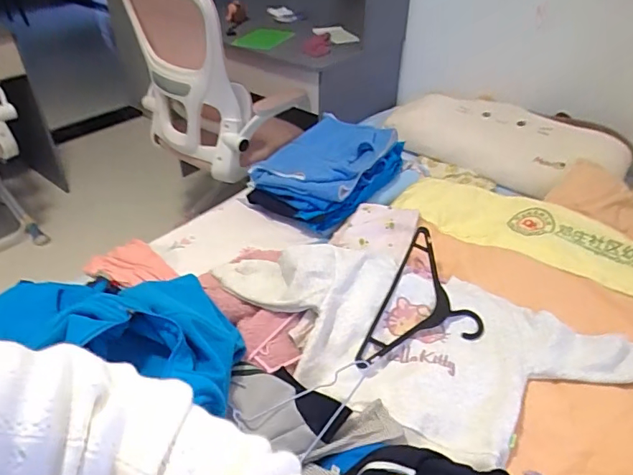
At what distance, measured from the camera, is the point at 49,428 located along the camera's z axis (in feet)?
0.71

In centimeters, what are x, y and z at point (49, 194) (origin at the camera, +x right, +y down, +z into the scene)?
(-129.2, -20.6, 232.6)

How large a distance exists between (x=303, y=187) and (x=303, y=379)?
0.59 metres

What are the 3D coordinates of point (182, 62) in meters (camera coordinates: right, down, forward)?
(-0.414, -0.542, 1.487)

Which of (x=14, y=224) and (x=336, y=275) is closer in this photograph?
(x=336, y=275)

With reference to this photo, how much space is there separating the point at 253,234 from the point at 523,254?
2.292ft

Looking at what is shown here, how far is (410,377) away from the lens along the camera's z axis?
34.26 inches

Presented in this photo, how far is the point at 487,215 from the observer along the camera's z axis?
1.33 m

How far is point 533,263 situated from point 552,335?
0.25m

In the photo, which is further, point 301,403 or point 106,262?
point 106,262

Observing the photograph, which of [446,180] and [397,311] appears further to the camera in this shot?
[446,180]

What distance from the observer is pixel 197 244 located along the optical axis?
128.7cm

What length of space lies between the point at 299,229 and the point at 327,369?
0.50m

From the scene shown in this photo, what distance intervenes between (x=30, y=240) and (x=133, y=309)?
160.7 cm

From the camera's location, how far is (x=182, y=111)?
165.5 cm

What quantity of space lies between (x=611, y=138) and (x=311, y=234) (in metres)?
1.01

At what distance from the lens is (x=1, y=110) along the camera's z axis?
174.1cm

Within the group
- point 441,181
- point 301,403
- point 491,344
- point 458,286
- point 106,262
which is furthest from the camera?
point 441,181

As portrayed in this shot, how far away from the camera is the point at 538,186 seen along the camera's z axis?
1507 mm

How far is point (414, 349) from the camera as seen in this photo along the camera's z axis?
93.8 centimetres

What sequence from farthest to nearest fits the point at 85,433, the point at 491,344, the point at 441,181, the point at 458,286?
the point at 441,181
the point at 458,286
the point at 491,344
the point at 85,433

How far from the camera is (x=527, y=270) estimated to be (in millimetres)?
1134

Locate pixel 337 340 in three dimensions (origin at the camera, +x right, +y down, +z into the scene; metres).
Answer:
(0.041, 0.199, 0.930)
